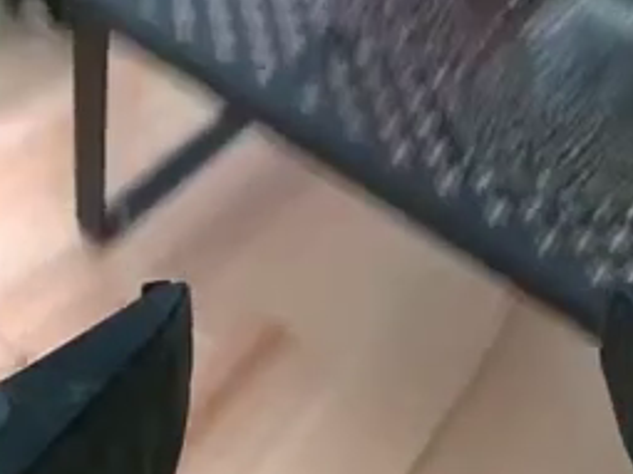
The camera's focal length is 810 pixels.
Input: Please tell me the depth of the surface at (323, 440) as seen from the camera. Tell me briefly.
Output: The camera sees the surface at (323, 440) at a depth of 32.3 cm.
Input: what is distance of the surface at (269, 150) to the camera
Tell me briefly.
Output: Seen from the camera, the surface at (269, 150) lies at a depth of 41.6 cm.
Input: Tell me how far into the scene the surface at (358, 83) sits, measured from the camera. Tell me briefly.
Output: The estimated depth of the surface at (358, 83) from the camera is 24.6 cm.
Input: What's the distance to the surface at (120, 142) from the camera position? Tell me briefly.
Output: From the lens, the surface at (120, 142) is about 39.7 cm away.
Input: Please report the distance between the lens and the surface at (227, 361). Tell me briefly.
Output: From where the picture was taken, the surface at (227, 361) is about 33.7 cm away.
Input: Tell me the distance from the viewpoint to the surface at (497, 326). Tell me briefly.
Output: The distance between the lens and the surface at (497, 326) is 37.5 cm.
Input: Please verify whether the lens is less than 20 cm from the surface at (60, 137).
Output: No
